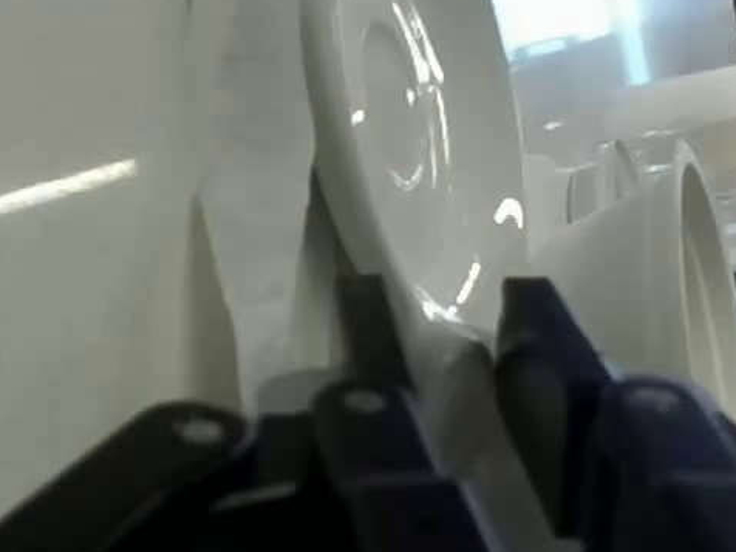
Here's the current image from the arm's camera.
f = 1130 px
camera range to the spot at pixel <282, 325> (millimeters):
190
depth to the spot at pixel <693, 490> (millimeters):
107
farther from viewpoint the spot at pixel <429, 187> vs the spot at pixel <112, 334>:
spot at pixel <429, 187>
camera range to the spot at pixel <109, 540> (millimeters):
102
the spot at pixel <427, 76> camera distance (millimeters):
267
